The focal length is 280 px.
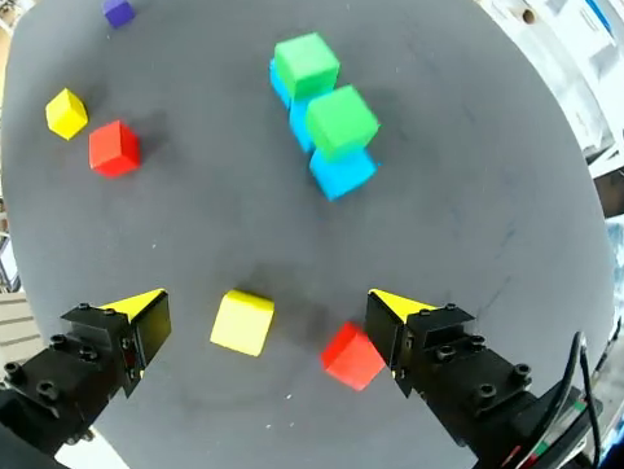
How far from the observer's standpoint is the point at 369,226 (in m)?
0.191

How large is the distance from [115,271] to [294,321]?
139mm

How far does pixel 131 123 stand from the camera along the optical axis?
0.584 feet

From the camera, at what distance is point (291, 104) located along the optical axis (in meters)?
0.166

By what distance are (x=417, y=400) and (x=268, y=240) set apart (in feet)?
0.594

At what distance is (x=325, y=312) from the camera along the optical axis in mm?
183

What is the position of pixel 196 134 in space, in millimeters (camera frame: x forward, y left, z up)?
(183, 87, 75)

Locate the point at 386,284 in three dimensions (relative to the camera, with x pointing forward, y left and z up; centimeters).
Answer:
(18.9, -5.3, -3.6)

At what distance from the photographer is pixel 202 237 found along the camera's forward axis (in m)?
0.178

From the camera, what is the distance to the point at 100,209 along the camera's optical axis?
17.0cm

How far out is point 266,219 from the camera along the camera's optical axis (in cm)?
18.4

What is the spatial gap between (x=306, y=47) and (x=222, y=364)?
0.218m

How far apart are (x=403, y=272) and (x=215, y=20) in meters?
0.281

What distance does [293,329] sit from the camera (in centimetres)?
18.0

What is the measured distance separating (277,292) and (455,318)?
0.408ft

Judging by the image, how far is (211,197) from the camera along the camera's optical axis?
18.1cm

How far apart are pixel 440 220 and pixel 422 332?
0.146 metres

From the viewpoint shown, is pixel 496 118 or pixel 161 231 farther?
pixel 496 118

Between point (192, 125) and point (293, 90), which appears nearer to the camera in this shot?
point (293, 90)

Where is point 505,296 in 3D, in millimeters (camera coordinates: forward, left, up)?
(200, -177, -62)

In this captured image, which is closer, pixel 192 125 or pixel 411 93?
pixel 192 125
